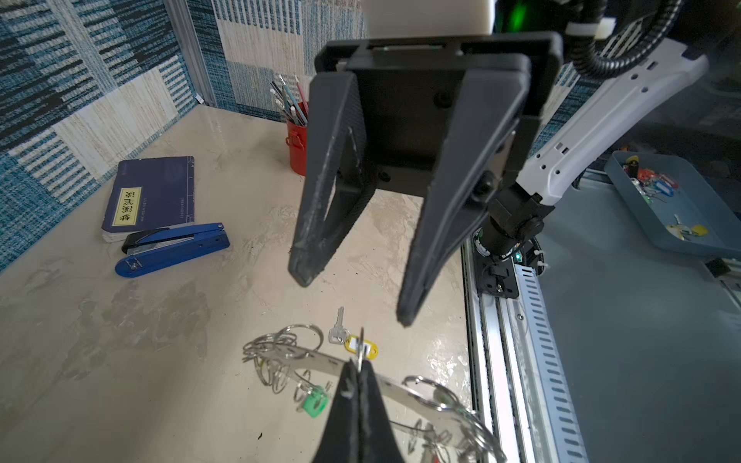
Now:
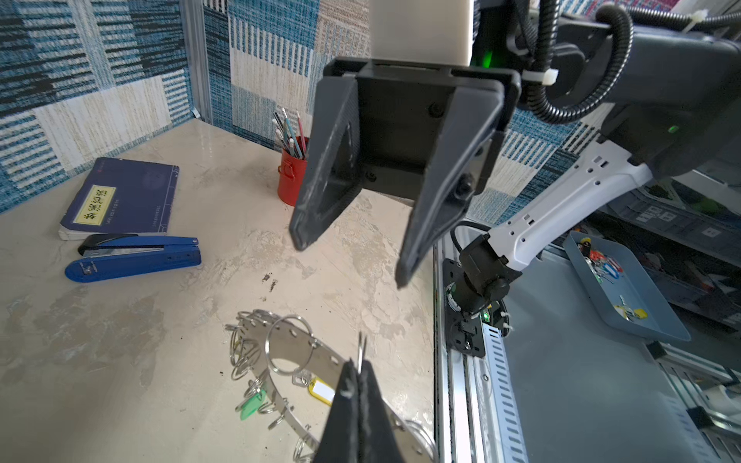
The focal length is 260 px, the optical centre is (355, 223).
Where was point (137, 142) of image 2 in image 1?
[152, 139]
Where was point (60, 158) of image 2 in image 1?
[88, 168]
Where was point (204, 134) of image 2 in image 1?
[211, 119]
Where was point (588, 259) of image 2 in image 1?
[636, 180]
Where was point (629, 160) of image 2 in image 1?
[684, 54]
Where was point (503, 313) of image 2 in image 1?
[536, 251]
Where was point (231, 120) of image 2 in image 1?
[234, 98]
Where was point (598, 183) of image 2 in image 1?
[644, 90]
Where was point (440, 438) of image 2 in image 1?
[477, 377]
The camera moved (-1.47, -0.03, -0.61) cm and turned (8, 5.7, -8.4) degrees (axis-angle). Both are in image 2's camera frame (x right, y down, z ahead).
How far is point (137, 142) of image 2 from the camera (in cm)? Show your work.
Same point in image 1: (152, 139)
Lens distortion: small
Without the rotation = (152, 139) rotated by (-8, -5.7, 8.4) degrees = (130, 141)
Parallax in x = 130 - 137 = -7 px, too small to triangulate
Depth ≈ 60.9 cm
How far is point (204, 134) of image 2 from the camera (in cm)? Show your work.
Same point in image 1: (211, 119)
Lens distortion: small
Without the rotation = (211, 119) rotated by (-8, -5.7, 8.4) degrees = (199, 133)
Parallax in x = 199 - 204 = -5 px, too small to triangulate
Depth ≈ 68.3 cm
